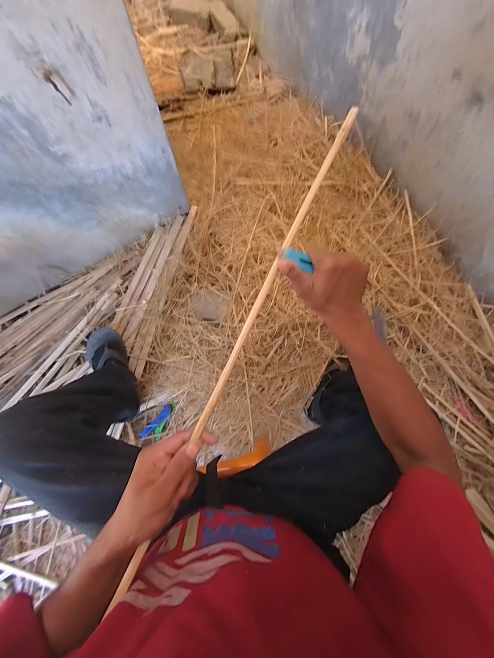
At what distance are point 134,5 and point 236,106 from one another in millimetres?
828

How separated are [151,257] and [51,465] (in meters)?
0.709

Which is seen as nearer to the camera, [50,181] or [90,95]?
[90,95]

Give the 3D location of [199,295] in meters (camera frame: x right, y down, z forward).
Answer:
(-0.164, -0.116, 0.894)

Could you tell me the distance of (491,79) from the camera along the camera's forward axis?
23.95 inches

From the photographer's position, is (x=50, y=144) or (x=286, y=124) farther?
(x=286, y=124)

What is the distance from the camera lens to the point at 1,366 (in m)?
0.854

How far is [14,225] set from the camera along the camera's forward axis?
27.14 inches

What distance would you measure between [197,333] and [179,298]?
0.143 m

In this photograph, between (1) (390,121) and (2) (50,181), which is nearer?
(2) (50,181)

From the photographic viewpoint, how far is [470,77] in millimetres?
643

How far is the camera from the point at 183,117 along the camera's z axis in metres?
1.150

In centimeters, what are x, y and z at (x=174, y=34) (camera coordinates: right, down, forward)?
(-37.4, -151.7, 132.6)

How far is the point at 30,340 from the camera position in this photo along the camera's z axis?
34.50 inches

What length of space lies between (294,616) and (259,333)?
24.98 inches

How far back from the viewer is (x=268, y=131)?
1.095 meters

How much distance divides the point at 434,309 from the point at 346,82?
33.35 inches

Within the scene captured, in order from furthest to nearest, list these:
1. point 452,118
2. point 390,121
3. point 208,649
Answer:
point 390,121
point 452,118
point 208,649

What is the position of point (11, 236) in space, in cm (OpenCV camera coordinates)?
(-63.7, -25.0, 69.7)

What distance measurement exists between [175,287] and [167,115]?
32.90 inches

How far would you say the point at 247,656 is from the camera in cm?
18.4

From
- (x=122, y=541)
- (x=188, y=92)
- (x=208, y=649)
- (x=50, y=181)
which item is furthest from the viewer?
(x=188, y=92)

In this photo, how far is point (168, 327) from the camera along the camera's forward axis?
879 millimetres
